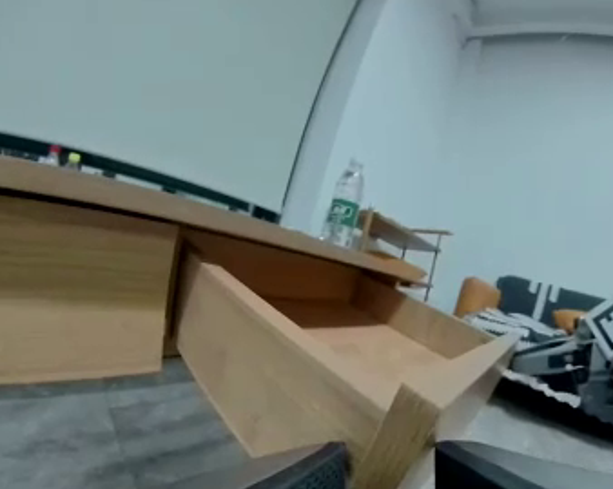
For the surface at (461, 172) versus the surface at (278, 149), the deeper object is the surface at (461, 172).
From where the picture was taken, the surface at (503, 236) is about 1.51 meters away.
From the viewpoint of this photo, the surface at (408, 134) is 1.65 meters away.
The camera depth at the surface at (410, 105) is 1.63 meters.
The surface at (457, 221) has a depth from the camera of 1.76 meters.
In the real scene, the surface at (410, 105) and the surface at (461, 172) are separated by 0.62 meters, point to point.
The estimated depth of the surface at (376, 136) from the camera is 1.46 meters.
The 3D distance between the surface at (457, 221) and the surface at (376, 136) comes to 0.85 meters.
